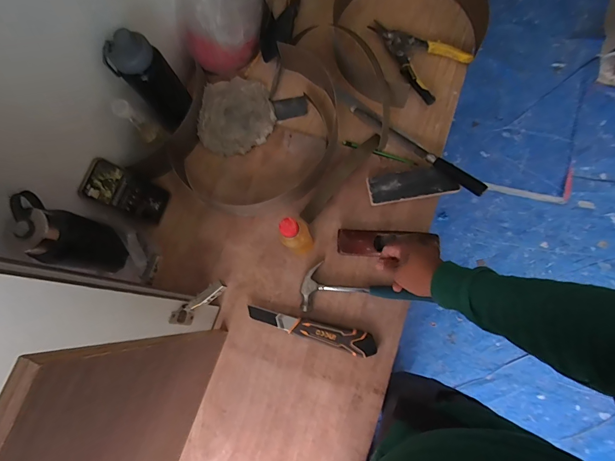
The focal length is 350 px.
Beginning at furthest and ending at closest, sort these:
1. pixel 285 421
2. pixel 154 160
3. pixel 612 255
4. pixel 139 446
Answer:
pixel 612 255 → pixel 154 160 → pixel 285 421 → pixel 139 446

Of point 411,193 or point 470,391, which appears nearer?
point 411,193

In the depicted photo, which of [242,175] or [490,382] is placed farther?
[490,382]

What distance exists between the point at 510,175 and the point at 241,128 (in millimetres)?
1049

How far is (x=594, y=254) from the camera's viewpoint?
1.181 m

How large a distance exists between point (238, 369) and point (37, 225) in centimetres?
41.3

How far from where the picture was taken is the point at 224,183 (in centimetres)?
75.8

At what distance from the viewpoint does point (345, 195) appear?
2.374ft

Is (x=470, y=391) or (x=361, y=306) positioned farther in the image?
(x=470, y=391)

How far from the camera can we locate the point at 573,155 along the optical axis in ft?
4.174

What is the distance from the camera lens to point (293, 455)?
2.103ft

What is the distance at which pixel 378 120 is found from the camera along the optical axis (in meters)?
0.760

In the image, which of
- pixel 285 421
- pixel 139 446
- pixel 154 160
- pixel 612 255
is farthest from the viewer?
pixel 612 255

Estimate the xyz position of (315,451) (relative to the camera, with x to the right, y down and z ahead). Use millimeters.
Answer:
(15, 402, 637)

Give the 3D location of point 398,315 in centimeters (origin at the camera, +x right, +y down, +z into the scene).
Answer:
(17.4, 16.2, 66.8)

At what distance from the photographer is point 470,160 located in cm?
134.4

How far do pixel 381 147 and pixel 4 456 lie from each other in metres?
0.711

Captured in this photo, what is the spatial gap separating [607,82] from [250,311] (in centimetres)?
163.0

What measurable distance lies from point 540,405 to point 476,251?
542mm

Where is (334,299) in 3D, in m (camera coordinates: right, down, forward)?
(0.053, 0.135, 0.686)

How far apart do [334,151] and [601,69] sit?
131.8 centimetres

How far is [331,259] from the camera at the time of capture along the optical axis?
69.7cm

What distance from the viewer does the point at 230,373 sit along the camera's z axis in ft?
2.224
